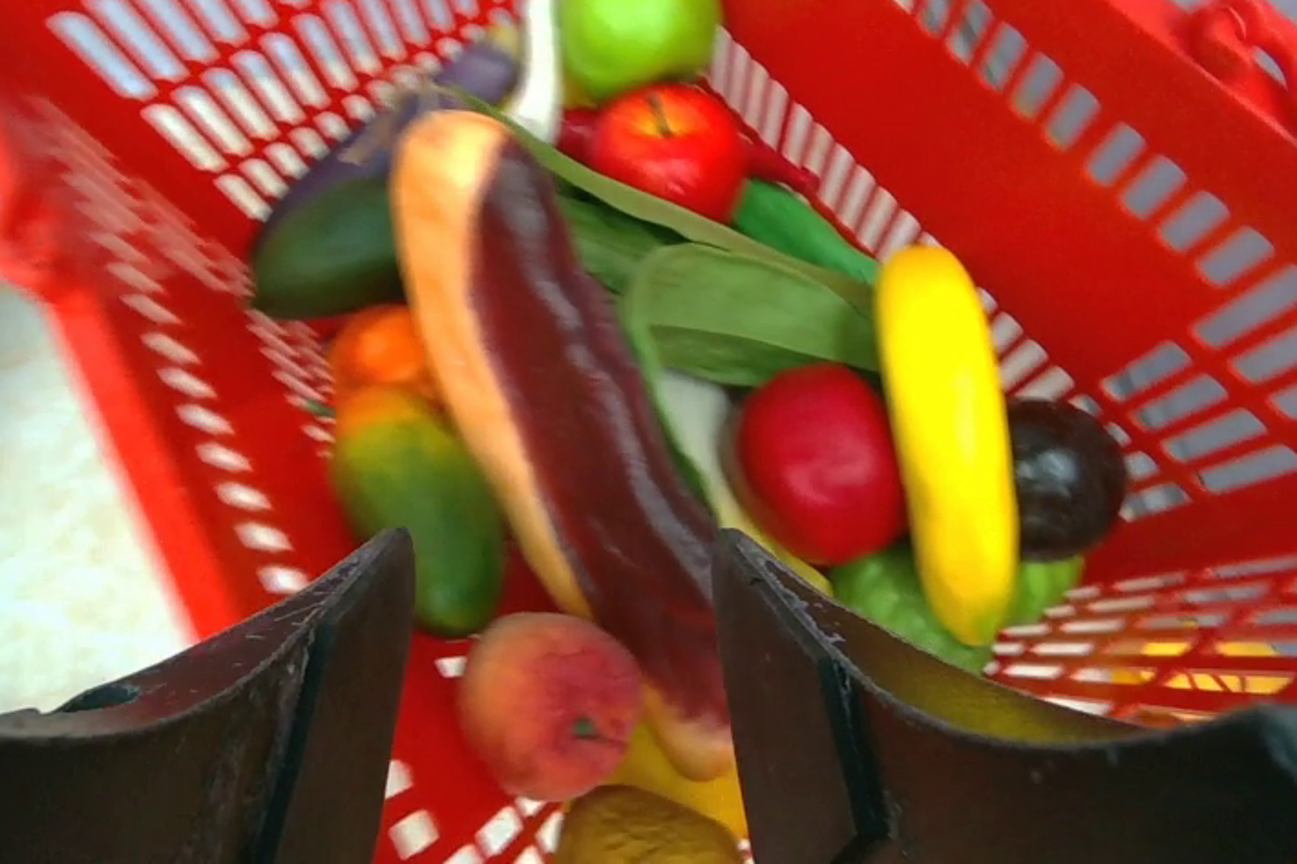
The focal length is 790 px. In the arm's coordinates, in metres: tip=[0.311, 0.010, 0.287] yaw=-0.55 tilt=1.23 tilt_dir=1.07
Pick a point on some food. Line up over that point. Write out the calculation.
Food: pixel (548, 698)
Spot straight below the gripper: (625, 631)
Gap right in the picture ≈ -0.023 m
Gap up in the picture ≈ -0.024 m
Picture right, in the arm's axes = (cos(yaw), sin(yaw)) = (cos(-0.55), sin(-0.55)) = (0.853, -0.523)
Picture up, in the arm's axes = (-sin(yaw), cos(yaw)) = (0.523, 0.853)
Move = gap right × picture right + gap up × picture up = -0.023 × (0.853, -0.523) + (-0.024) × (0.523, 0.853) = (-0.032, -0.008) m
Target = tip + move = (0.311, 0.010) + (-0.032, -0.008) = (0.279, 0.002) m
Length of the move = √((-0.032)² + (-0.008)²) = 0.033 m
Lined up to begin with (within 0.02 m)? 0.033 ≥ 0.02, so no
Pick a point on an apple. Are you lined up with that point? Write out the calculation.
Apple: pixel (667, 147)
Spot straight below the gripper: (625, 631)
Gap right in the picture ≈ 0.024 m
Gap up in the picture ≈ 0.210 m
Picture right, in the arm's axes = (cos(yaw), sin(yaw)) = (cos(-0.55), sin(-0.55)) = (0.853, -0.523)
Picture up, in the arm's axes = (-sin(yaw), cos(yaw)) = (0.523, 0.853)
Move = gap right × picture right + gap up × picture up = 0.024 × (0.853, -0.523) + 0.210 × (0.523, 0.853) = (0.130, 0.167) m
Target = tip + move = (0.311, 0.010) + (0.130, 0.167) = (0.441, 0.177) m
Length of the move = √(0.130² + 0.167²) = 0.212 m
Lined up (within 0.02 m)? 0.212 ≥ 0.02, so no
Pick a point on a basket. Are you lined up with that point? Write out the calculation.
Basket: pixel (1118, 150)
Spot straight below the gripper: (625, 631)
Gap right in the picture ≈ 0.164 m
Gap up in the picture ≈ 0.136 m
Picture right, in the arm's axes = (cos(yaw), sin(yaw)) = (cos(-0.55), sin(-0.55)) = (0.853, -0.523)
Picture up, in the arm's axes = (-sin(yaw), cos(yaw)) = (0.523, 0.853)
Move = gap right × picture right + gap up × picture up = 0.164 × (0.853, -0.523) + 0.136 × (0.523, 0.853) = (0.211, 0.030) m
Target = tip + move = (0.311, 0.010) + (0.211, 0.030) = (0.522, 0.040) m
Length of the move = √(0.211² + 0.030²) = 0.213 m
Lined up (within 0.02 m)? 0.213 ≥ 0.02, so no
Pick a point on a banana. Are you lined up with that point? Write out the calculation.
Banana: pixel (930, 324)
Spot straight below the gripper: (625, 631)
Gap right in the picture ≈ 0.112 m
Gap up in the picture ≈ 0.098 m
Picture right, in the arm's axes = (cos(yaw), sin(yaw)) = (cos(-0.55), sin(-0.55)) = (0.853, -0.523)
Picture up, in the arm's axes = (-sin(yaw), cos(yaw)) = (0.523, 0.853)
Move = gap right × picture right + gap up × picture up = 0.112 × (0.853, -0.523) + 0.098 × (0.523, 0.853) = (0.147, 0.025) m
Target = tip + move = (0.311, 0.010) + (0.147, 0.025) = (0.458, 0.035) m
Length of the move = √(0.147² + 0.025²) = 0.149 m
Lined up (within 0.02 m)? 0.149 ≥ 0.02, so no
